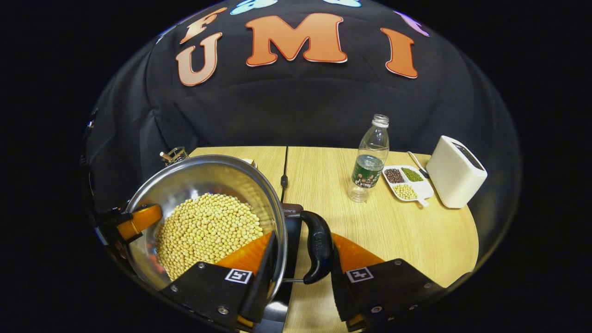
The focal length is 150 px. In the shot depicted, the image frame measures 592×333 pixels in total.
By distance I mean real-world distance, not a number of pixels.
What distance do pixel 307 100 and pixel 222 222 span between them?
0.413 meters

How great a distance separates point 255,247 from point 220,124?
53.0cm

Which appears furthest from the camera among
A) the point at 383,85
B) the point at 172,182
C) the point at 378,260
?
the point at 383,85

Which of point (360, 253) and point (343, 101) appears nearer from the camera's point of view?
point (360, 253)

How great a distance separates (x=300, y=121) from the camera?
0.445 meters

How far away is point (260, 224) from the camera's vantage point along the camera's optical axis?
0.170 meters

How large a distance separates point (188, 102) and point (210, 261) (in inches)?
23.54

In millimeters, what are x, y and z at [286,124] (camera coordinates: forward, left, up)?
(460, 35, 168)

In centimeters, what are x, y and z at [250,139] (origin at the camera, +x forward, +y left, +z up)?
(50.9, 16.7, 12.6)

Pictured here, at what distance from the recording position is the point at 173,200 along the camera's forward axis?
175mm

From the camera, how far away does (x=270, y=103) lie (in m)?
0.419

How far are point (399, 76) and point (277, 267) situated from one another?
56.4cm

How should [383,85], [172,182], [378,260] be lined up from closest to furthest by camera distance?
[378,260], [172,182], [383,85]

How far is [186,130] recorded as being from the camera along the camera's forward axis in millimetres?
483

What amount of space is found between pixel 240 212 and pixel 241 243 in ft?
0.167

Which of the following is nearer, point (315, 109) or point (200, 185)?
point (200, 185)

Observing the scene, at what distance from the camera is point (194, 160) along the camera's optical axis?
17.9cm

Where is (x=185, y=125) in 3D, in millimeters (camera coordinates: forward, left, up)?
(466, 468, 213)

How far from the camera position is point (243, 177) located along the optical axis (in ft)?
0.573

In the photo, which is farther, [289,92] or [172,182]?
[289,92]

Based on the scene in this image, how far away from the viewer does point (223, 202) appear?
0.193 meters

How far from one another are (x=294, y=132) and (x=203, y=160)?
1.125 ft

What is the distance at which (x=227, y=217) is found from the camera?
0.175 meters
